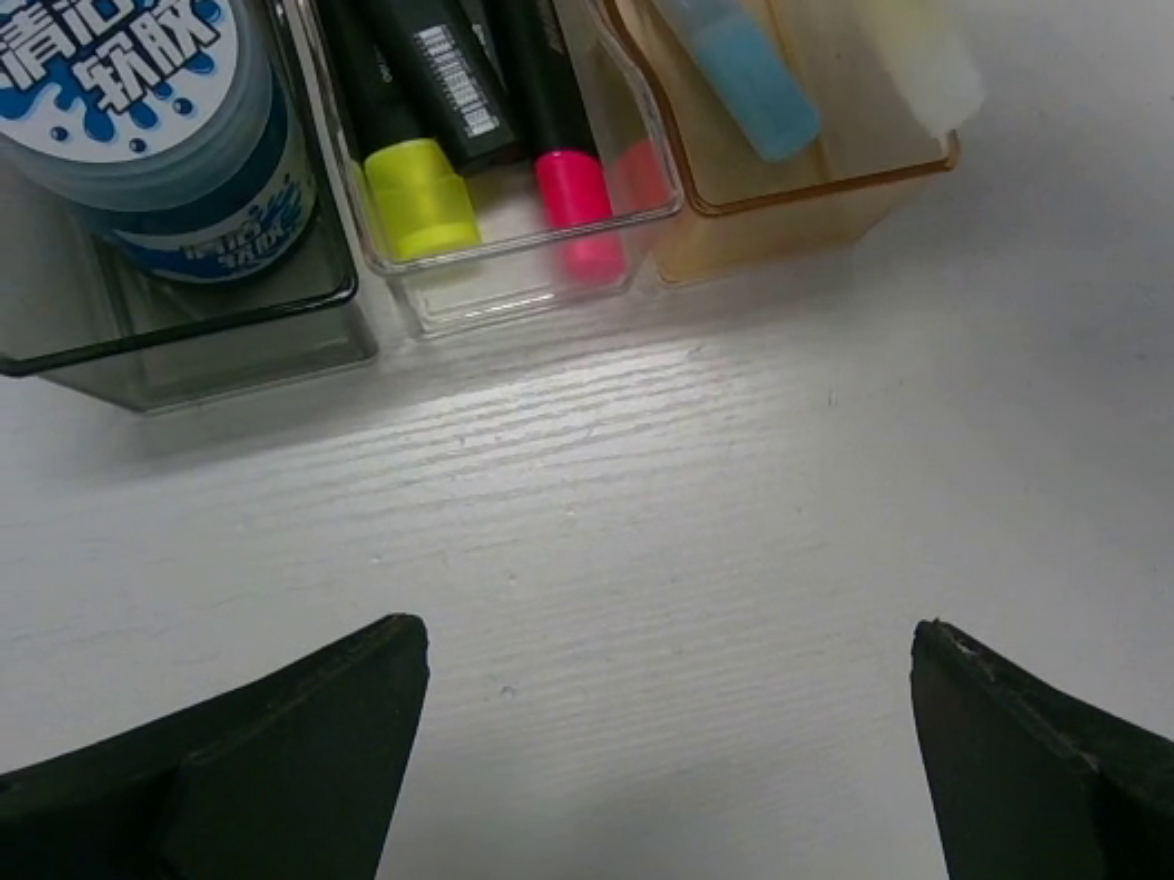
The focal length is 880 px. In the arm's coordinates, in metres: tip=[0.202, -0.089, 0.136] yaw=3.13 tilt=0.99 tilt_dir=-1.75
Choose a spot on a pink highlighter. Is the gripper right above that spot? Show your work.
Pink highlighter: at (531, 45)
Going straight down, the gripper lands at: (582, 627)
Offset right in the image ~ -0.021 m
Offset up in the image ~ 0.173 m
Image right, in the arm's axes = (cos(yaw), sin(yaw)) = (cos(3.13), sin(3.13)) = (-1.000, 0.012)
Image up, in the arm's axes = (-sin(yaw), cos(yaw)) = (-0.012, -1.000)
Move = offset right * image right + offset up * image up = -0.021 * (-1.000, 0.012) + 0.173 * (-0.012, -1.000) = (0.019, -0.173) m
Goal = tip + move = (0.202, -0.089) + (0.019, -0.173) = (0.221, -0.262) m
Length of the move = sqrt(0.019**2 + (-0.173)**2) = 0.174 m
Lined up (within 0.02 m)? 0.174 >= 0.02, so no
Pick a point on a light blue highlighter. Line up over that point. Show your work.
Light blue highlighter: at (740, 61)
Going straight down, the gripper lands at: (582, 627)
Offset right in the image ~ 0.044 m
Offset up in the image ~ 0.178 m
Image right, in the arm's axes = (cos(yaw), sin(yaw)) = (cos(3.13), sin(3.13)) = (-1.000, 0.012)
Image up, in the arm's axes = (-sin(yaw), cos(yaw)) = (-0.012, -1.000)
Move = offset right * image right + offset up * image up = 0.044 * (-1.000, 0.012) + 0.178 * (-0.012, -1.000) = (-0.046, -0.177) m
Goal = tip + move = (0.202, -0.089) + (-0.046, -0.177) = (0.156, -0.266) m
Length of the move = sqrt((-0.046)**2 + (-0.177)**2) = 0.183 m
Lined up to begin with (within 0.02 m)? 0.183 >= 0.02, so no
